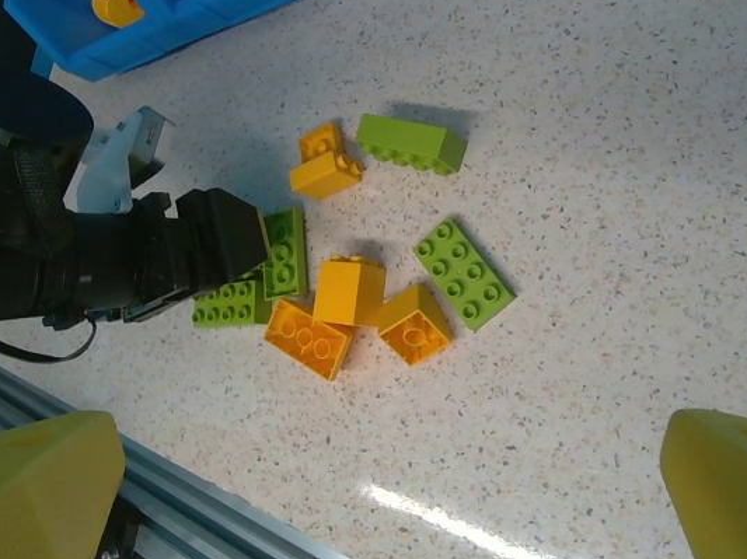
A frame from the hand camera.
Input: If the green lego at 461,273 tows the orange lego at 316,343 behind it, which way is the pair heading in the image, left or right?
Output: Right.
Input: If a scanner swept across the photo starting from its right edge, which would it reach first, the green lego at 461,273 or the orange lego at 316,343?
Output: The green lego.
